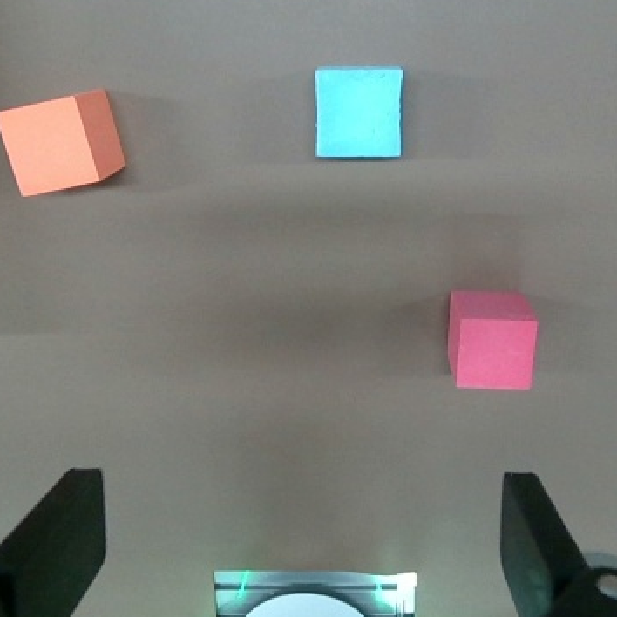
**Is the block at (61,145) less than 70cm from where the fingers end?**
Yes.

